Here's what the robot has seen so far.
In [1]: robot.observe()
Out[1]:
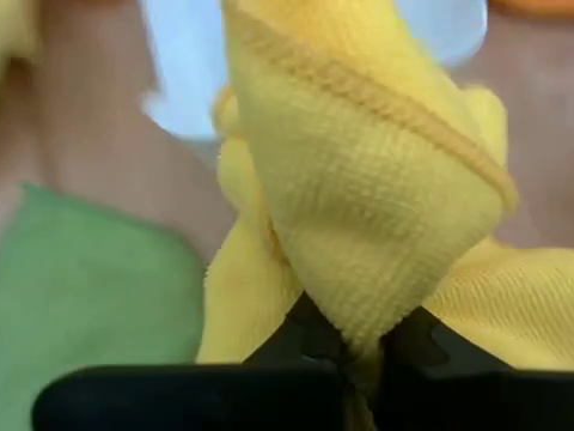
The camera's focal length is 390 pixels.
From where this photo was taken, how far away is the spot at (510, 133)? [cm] 22 cm
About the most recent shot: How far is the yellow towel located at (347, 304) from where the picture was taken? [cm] 8 cm
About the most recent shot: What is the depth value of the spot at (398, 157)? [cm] 7 cm
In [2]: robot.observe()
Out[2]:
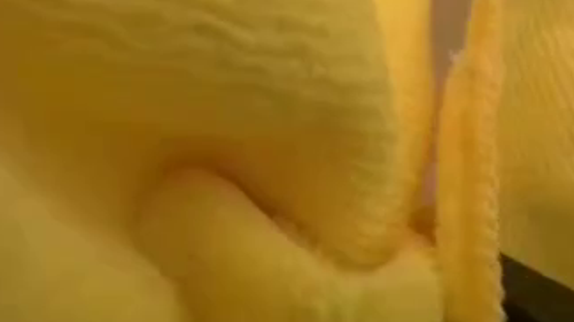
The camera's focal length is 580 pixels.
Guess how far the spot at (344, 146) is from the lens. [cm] 7 cm
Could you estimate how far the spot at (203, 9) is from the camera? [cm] 6 cm
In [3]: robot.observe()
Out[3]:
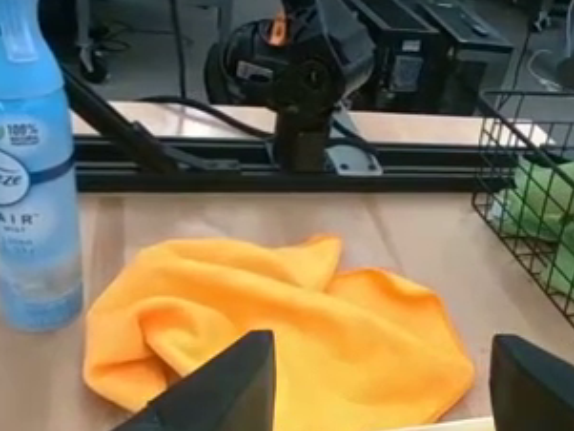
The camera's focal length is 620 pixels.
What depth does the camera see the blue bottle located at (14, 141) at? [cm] 35 cm
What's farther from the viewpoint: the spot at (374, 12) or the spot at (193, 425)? the spot at (374, 12)
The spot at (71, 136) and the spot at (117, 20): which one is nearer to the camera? the spot at (71, 136)
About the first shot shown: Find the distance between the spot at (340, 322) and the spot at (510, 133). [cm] 20 cm
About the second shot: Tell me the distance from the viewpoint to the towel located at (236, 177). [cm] 7 cm
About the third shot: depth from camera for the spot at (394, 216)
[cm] 62 cm
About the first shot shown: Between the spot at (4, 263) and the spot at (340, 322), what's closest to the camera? the spot at (340, 322)
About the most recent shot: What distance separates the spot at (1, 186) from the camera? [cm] 37 cm
